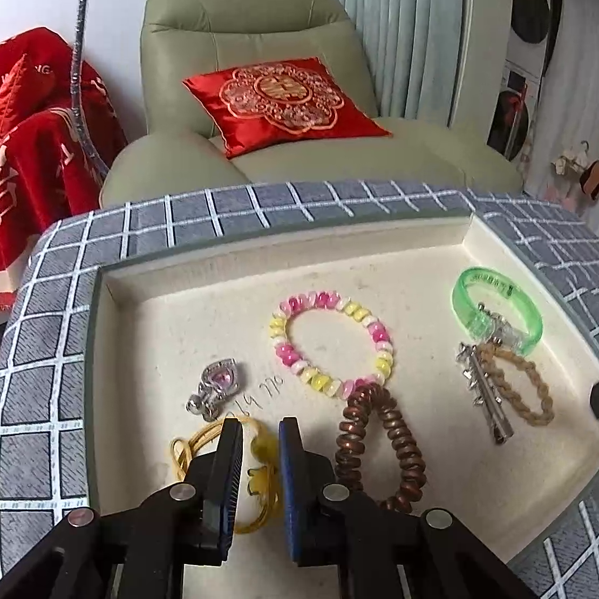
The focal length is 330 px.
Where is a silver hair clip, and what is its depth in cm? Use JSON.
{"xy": [218, 383], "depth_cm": 15.7}
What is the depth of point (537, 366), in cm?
16.8
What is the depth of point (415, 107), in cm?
84.4
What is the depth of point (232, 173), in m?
0.52
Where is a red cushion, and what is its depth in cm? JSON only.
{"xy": [269, 103], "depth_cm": 62.3}
